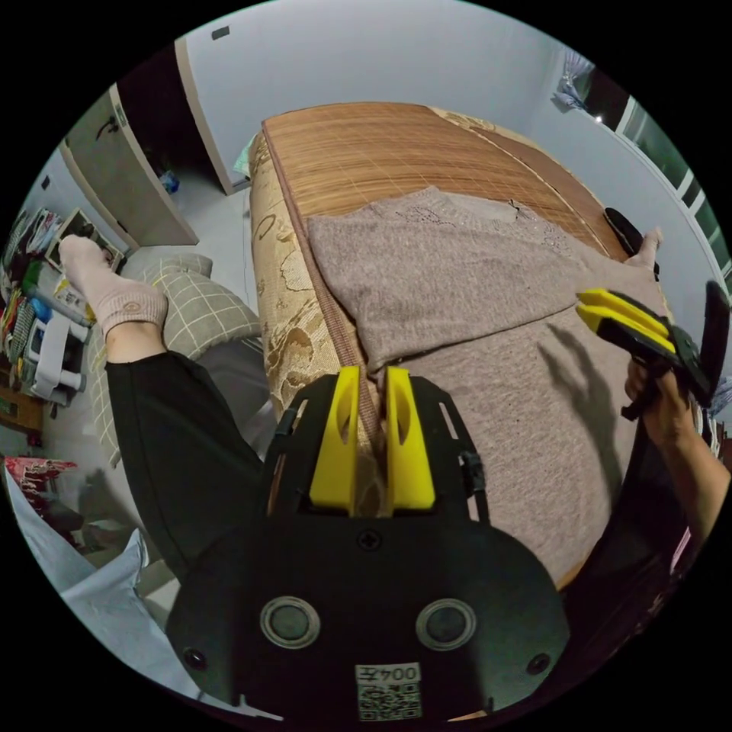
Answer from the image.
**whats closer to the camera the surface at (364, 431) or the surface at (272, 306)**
the surface at (364, 431)

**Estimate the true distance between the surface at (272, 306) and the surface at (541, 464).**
0.409 meters

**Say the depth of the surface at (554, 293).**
0.266 meters

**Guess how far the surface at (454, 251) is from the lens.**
0.267 meters

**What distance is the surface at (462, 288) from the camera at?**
0.251 meters

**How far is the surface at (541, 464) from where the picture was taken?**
0.205 meters

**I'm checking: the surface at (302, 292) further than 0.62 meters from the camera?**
nope

